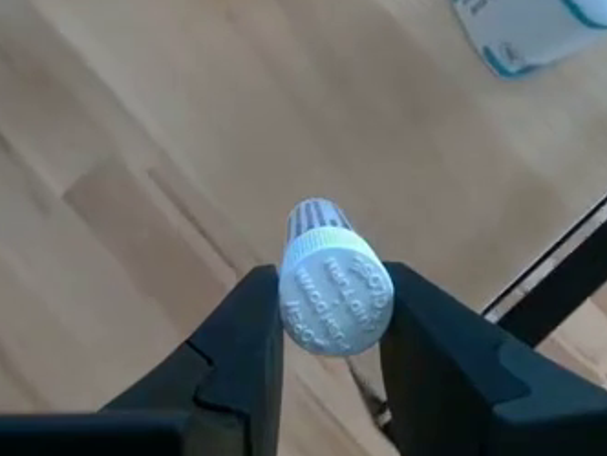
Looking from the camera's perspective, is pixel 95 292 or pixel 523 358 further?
pixel 95 292

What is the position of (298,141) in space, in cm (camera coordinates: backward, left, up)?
(-17.9, 0.1, 2.6)

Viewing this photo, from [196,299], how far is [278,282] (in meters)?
0.24

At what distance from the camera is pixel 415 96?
18.1 cm

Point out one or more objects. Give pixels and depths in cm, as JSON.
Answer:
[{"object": "white ribbed cap", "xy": [335, 293], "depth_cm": 9.6}]

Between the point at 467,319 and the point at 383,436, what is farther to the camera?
the point at 383,436

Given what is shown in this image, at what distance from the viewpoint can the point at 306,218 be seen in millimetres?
117

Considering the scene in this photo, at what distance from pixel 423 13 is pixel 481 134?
0.134 ft

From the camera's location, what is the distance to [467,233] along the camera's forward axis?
0.601 feet

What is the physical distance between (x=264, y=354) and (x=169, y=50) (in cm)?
12.9

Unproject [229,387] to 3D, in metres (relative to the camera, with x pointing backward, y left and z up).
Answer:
(-0.064, 0.008, -0.017)

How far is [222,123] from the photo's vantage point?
17.8 cm

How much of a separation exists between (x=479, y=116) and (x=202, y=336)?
0.13 meters

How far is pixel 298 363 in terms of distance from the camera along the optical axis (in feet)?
1.09

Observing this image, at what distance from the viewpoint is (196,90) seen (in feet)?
0.58

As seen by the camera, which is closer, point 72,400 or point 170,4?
point 170,4

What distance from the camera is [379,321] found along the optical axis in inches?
3.68

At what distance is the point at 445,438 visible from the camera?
73 millimetres
